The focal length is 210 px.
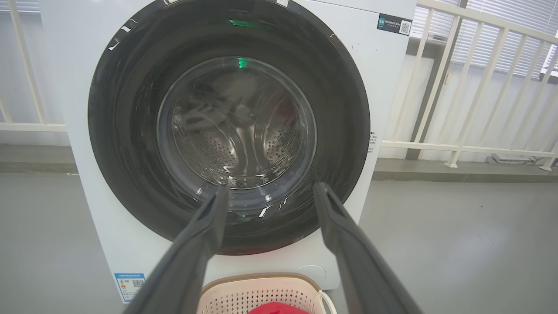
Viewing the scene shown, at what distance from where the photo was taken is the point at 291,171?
0.490 meters

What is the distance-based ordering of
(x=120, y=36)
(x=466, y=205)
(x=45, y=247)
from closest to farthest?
(x=120, y=36), (x=45, y=247), (x=466, y=205)

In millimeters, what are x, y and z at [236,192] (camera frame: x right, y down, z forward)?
(-98, 56, 485)

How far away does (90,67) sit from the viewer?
0.328m

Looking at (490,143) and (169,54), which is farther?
(490,143)

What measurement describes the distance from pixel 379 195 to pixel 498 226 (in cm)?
66.9

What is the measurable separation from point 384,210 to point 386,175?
39.9 cm

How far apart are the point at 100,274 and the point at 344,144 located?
767 millimetres

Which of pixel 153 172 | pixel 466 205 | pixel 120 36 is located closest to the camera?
pixel 120 36

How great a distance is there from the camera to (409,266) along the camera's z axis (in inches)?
32.76

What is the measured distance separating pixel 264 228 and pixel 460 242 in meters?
1.100

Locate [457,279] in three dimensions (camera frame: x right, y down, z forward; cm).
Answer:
(69.1, 43.8, 79.6)

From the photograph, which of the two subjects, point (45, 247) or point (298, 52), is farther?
point (45, 247)

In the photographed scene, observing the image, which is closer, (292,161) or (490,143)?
(292,161)

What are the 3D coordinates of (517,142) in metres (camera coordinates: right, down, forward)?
(1.961, -0.207, 1.649)

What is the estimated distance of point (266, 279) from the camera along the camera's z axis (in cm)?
52.0

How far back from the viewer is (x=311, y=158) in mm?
470

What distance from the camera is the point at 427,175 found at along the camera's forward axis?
5.082 ft

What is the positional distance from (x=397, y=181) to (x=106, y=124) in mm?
1664

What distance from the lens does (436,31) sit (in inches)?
50.96

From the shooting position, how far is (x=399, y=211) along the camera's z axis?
120.0 centimetres

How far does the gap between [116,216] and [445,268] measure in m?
1.150

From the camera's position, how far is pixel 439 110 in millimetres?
1493
